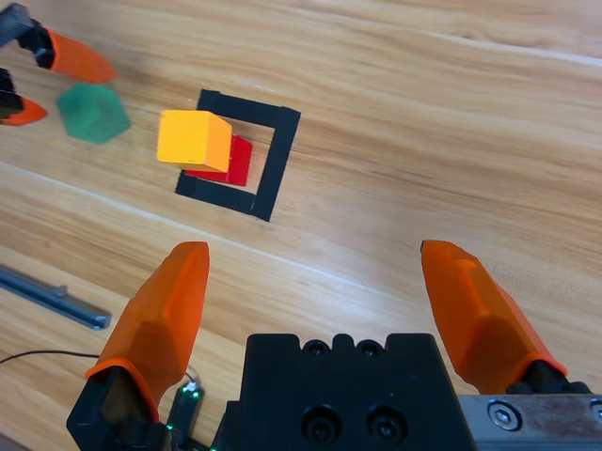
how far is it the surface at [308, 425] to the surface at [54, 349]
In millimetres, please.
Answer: A string stretched from the surface at [308, 425] to the surface at [54, 349] would measure 442 millimetres.
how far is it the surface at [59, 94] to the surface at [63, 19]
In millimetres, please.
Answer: A string stretched from the surface at [59, 94] to the surface at [63, 19] would measure 78 millimetres.
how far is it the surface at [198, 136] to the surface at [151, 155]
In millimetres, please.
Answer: A string stretched from the surface at [198, 136] to the surface at [151, 155] would measure 126 millimetres.
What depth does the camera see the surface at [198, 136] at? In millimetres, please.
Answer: Along the camera's viewing axis, the surface at [198, 136] is 264 millimetres out.
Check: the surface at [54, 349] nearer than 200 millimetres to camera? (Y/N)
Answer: N.
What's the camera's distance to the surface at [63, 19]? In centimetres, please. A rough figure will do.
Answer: Measured from the camera, the surface at [63, 19] is 39 centimetres away.
